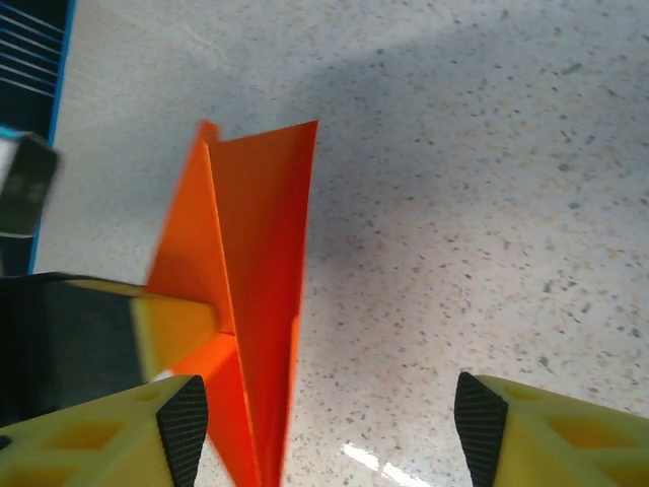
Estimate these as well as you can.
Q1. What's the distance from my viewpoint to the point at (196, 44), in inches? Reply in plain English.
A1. From where the picture was taken, the point at (196, 44) is about 14.9 in away.

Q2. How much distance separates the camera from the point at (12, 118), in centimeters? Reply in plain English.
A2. The depth of the point at (12, 118) is 63.6 cm.

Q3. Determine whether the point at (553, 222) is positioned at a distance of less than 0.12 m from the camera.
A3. No.

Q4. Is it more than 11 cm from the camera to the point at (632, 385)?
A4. Yes.

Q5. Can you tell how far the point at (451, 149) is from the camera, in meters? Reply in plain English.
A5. The camera sees the point at (451, 149) at a depth of 0.205 m.

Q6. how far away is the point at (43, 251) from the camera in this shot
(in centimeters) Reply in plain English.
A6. The range from the camera to the point at (43, 251) is 60.1 cm.

